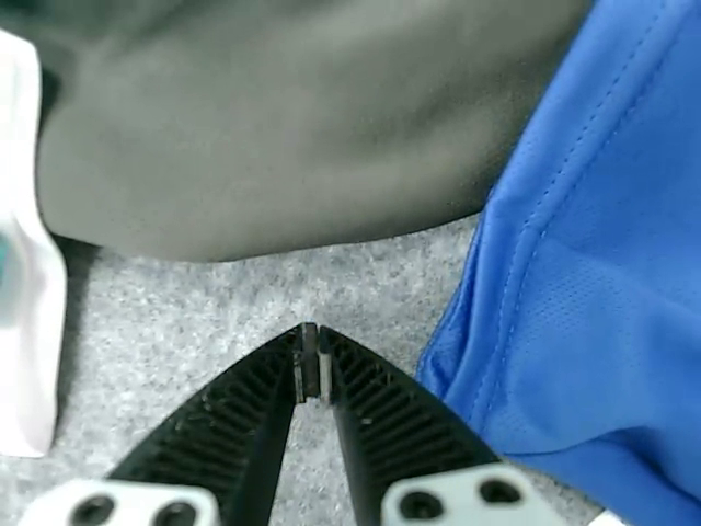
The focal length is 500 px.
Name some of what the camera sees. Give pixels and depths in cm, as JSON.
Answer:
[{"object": "dark shirt", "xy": [275, 132], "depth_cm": 12.6}]

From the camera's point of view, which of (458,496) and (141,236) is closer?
(458,496)

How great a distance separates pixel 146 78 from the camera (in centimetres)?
12.5

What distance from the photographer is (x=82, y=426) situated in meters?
0.135

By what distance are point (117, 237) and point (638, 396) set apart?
141 mm

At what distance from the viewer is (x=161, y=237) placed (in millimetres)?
128

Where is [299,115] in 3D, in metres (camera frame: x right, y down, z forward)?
(-0.010, -0.035, 0.125)

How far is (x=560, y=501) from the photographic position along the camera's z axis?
0.448 ft

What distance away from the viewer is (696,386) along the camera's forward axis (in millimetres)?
131

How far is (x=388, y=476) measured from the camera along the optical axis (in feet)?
0.260

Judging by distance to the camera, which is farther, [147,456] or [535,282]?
[535,282]

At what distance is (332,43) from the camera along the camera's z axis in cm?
12.3

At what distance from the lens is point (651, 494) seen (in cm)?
13.5

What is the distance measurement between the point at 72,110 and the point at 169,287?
5.0 centimetres

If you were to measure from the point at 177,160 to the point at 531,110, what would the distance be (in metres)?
0.090

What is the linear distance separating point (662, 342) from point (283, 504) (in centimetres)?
10.9

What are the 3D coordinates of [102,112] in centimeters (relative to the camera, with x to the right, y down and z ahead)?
(-5.9, -3.6, 12.6)
